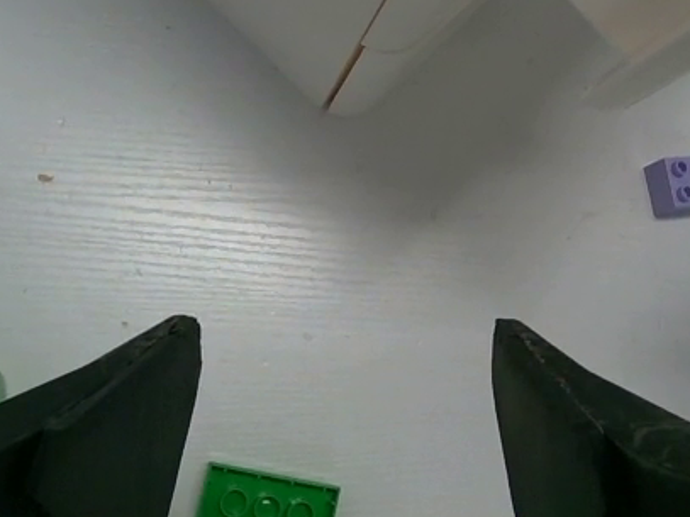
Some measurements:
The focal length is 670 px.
Input: Less than 20 cm between the lens and the pale purple brick located at x=680, y=183?
Output: No.
Input: Less than 60 cm between the lens and pixel x=458, y=424?
Output: Yes.
Input: Less than 71 cm between the lens and the dark green flat brick located at x=270, y=507?
Output: Yes.
Input: Less than 20 cm between the lens and pixel x=261, y=119?
Output: No.
Input: Less than 71 cm between the lens and pixel x=255, y=355?
Output: Yes.
Input: Less than 80 cm between the lens and pixel x=272, y=499?
Output: Yes.
Input: What's the camera depth reading for pixel x=33, y=224?
Output: Roughly 31.8 cm.
